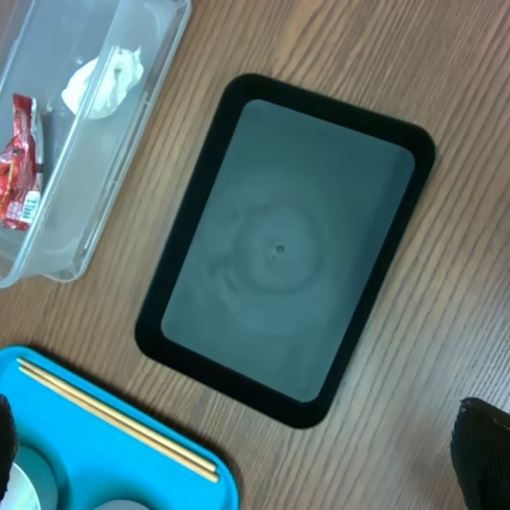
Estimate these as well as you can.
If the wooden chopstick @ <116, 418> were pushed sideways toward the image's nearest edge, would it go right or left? Left.
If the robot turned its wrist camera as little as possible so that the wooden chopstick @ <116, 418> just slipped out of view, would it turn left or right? Right.
